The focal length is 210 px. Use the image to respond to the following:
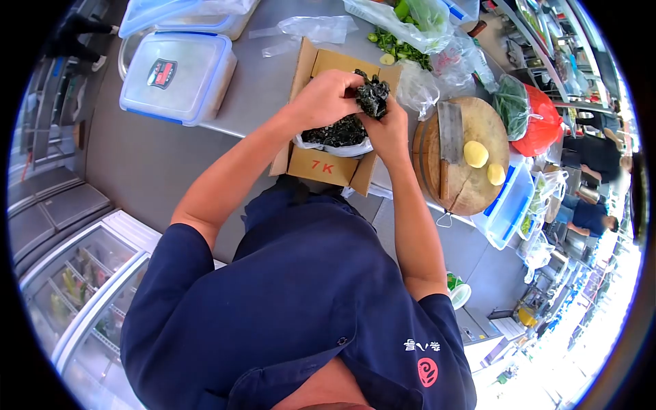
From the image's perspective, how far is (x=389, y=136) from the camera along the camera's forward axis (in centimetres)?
30.5

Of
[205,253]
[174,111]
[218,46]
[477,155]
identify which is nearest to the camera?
[205,253]

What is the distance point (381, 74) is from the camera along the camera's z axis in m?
0.482

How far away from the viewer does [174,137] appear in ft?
6.566

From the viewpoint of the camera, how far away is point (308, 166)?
531 millimetres

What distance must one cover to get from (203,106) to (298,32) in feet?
1.140

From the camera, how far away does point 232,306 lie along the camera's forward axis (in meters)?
0.180

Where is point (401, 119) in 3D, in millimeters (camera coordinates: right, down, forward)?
(119, -125, 300)

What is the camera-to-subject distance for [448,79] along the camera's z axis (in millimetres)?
522

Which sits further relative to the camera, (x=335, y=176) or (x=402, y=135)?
(x=335, y=176)

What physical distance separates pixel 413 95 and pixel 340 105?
0.379 metres

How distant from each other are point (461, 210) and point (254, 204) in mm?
669

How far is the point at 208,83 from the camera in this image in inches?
15.58

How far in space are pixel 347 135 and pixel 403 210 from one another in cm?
20.7

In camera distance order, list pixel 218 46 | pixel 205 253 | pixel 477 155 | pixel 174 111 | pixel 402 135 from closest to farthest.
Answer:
pixel 205 253, pixel 402 135, pixel 218 46, pixel 174 111, pixel 477 155

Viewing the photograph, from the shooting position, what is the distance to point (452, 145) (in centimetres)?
54.7

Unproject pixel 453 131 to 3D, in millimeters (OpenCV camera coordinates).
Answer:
(387, -207, 535)

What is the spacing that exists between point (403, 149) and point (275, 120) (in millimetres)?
198

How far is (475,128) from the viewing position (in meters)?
0.547

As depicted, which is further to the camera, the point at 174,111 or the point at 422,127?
the point at 422,127

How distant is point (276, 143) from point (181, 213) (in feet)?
0.587

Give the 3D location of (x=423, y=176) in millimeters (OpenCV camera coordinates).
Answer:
(310, -72, 623)

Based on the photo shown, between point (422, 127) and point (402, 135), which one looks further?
point (422, 127)
